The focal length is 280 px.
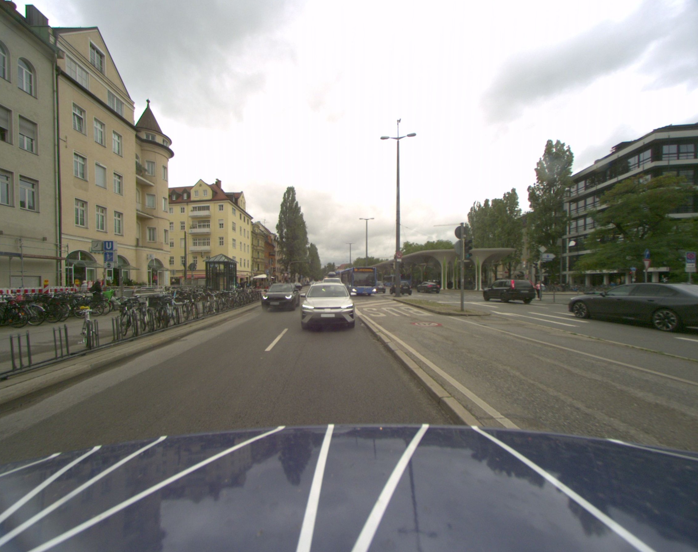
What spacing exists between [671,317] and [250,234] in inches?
2748

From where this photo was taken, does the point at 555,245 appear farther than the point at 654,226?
Yes

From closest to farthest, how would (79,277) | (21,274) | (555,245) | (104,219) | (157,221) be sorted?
(21,274) → (79,277) → (104,219) → (157,221) → (555,245)

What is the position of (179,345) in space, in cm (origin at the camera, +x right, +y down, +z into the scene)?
(-470, 192, 733)

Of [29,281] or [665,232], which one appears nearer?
[29,281]

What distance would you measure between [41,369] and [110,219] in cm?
2594

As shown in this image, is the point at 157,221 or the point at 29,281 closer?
the point at 29,281

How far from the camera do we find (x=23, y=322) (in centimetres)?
877

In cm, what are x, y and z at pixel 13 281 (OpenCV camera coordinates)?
(-2110, 38, 1613)

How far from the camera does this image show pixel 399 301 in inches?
787

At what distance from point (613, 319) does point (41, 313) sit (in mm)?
22300

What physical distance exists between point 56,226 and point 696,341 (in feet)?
109

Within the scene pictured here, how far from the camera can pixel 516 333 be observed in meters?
8.20

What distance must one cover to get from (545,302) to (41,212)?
117 feet

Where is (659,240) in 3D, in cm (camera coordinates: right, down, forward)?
(2173, -242, 2130)

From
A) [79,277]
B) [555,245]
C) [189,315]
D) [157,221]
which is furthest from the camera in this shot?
[555,245]

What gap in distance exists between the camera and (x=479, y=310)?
48.2 feet

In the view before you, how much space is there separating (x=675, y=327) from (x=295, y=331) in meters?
11.6

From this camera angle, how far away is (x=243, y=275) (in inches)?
2338

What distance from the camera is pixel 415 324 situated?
9795 millimetres

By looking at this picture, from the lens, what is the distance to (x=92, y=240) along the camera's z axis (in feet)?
73.4

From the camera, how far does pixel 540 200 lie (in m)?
55.8

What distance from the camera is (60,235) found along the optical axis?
19.5m
